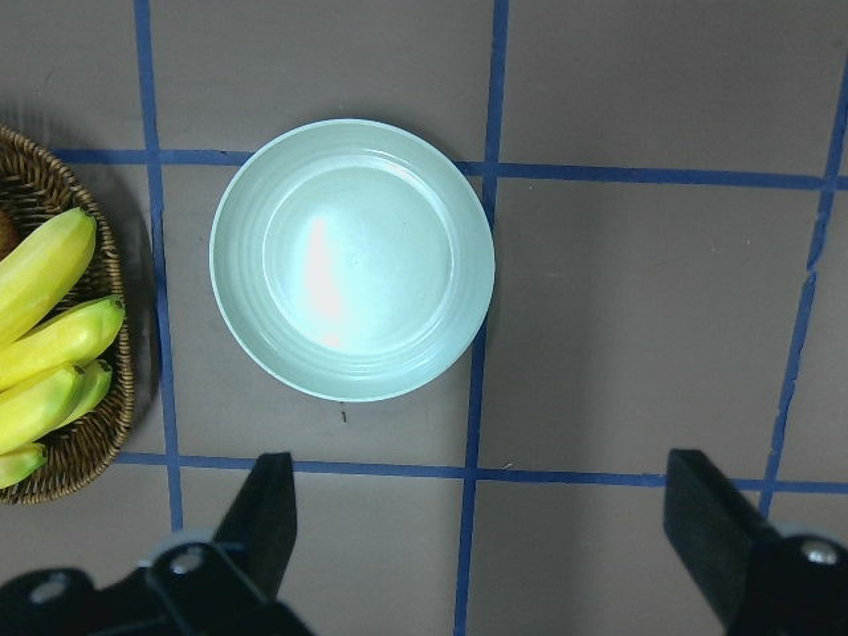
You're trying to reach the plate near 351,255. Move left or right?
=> left
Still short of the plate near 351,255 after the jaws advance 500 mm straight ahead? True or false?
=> false
